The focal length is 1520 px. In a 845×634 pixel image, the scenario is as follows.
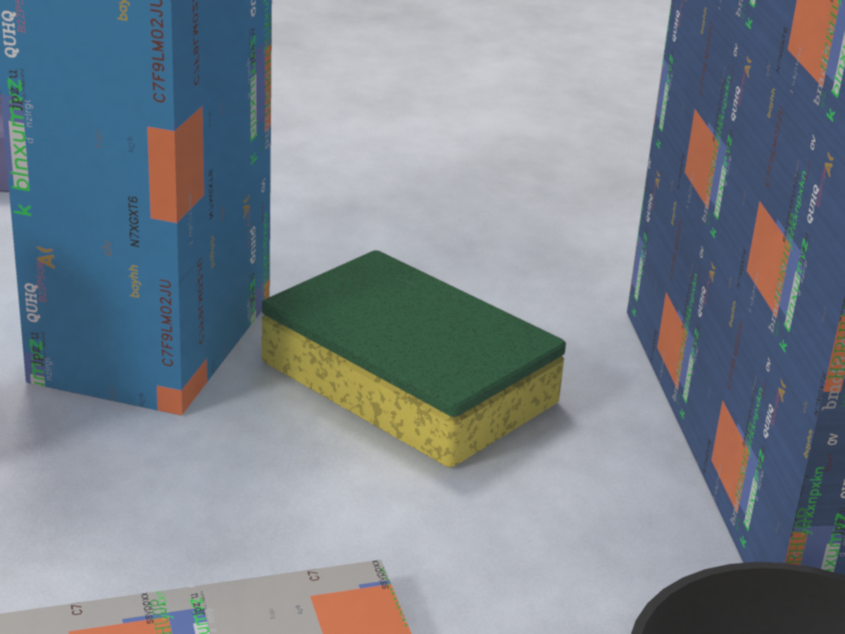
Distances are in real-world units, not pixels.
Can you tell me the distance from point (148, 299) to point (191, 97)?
0.077 m

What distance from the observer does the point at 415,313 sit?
59.4 centimetres

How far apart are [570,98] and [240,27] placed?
1.159 feet

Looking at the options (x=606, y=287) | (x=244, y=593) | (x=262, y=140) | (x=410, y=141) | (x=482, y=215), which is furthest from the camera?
(x=410, y=141)

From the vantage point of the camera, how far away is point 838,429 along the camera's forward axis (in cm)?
45.4

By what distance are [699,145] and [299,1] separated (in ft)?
1.631

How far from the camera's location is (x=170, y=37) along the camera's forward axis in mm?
499

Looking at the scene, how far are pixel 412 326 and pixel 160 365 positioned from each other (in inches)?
3.81

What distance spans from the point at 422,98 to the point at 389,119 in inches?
1.48

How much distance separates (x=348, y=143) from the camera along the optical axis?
0.803 m

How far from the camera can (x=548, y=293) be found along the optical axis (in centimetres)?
67.4

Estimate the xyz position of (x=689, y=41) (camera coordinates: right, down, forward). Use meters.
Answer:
(0.100, -0.103, 0.569)

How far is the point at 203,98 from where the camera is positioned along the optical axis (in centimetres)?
53.6

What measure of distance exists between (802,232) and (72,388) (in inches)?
11.10

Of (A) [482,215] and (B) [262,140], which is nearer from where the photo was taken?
(B) [262,140]

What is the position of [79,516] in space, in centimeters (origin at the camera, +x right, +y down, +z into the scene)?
(-11.7, 6.8, 51.9)

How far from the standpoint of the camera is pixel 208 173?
55.5 centimetres

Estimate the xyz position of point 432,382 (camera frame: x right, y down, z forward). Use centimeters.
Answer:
(0.4, 2.4, 55.1)

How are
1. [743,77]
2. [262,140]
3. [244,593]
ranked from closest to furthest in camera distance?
[244,593] → [743,77] → [262,140]

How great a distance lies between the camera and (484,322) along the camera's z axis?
59.1cm

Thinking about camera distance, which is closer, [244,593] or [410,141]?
[244,593]

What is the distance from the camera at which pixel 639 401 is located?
60.2 cm
